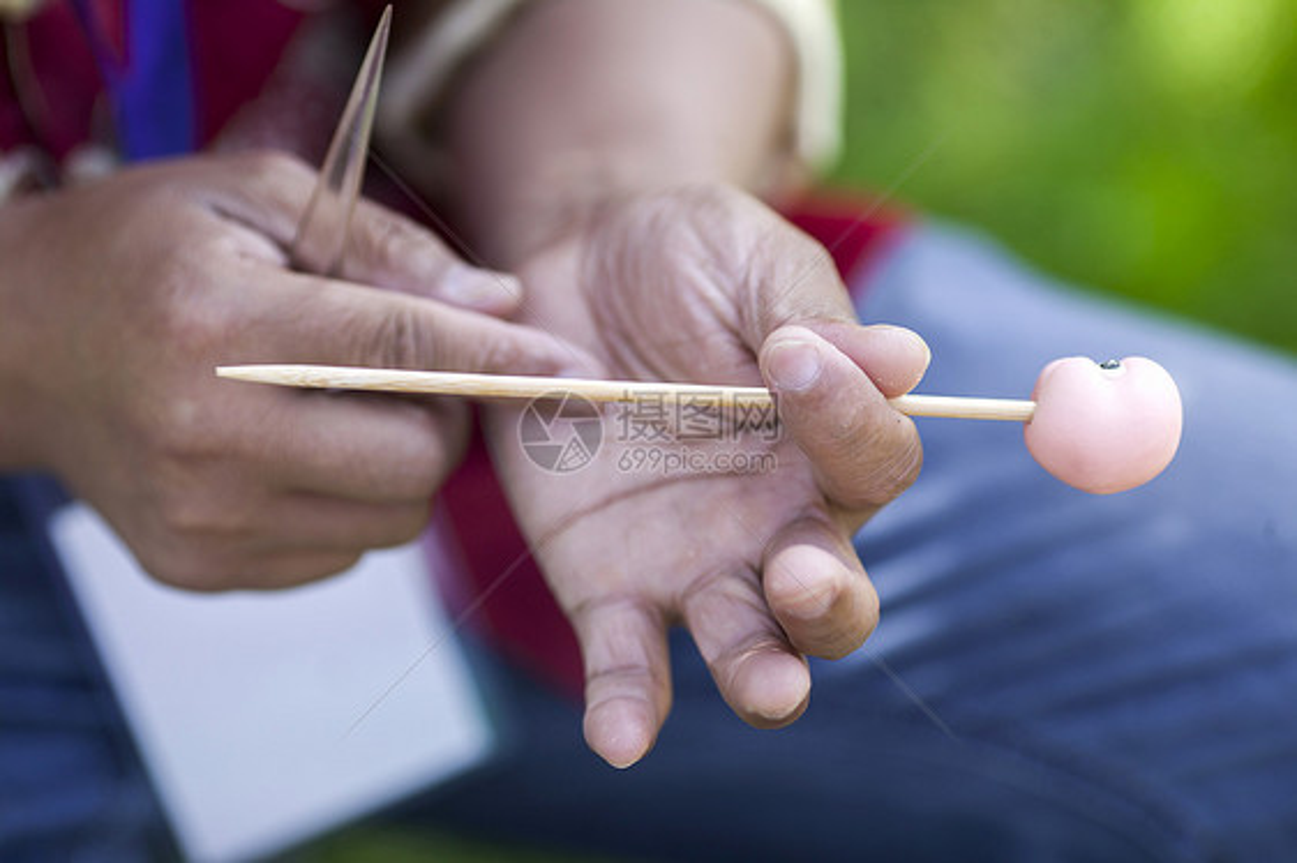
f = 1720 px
Tell me how much more distant point (12,610) is than point (370,518). Answer in cm.
Answer:
6.7
Which sits closer to the camera, the pink dough ball or point (1025,591), in this frame?
Answer:
pink dough ball
Distance of point (370,518) relative to the pointed wooden skewer seen at (578,386), in cm?
Answer:
7.4
From this vantage point, how far off is the pointed wooden skewer, in cm?
Answer:
35.2
The pink dough ball seen at (1104,423) to point (310,471), how far, in cm?
Answer:
17.1
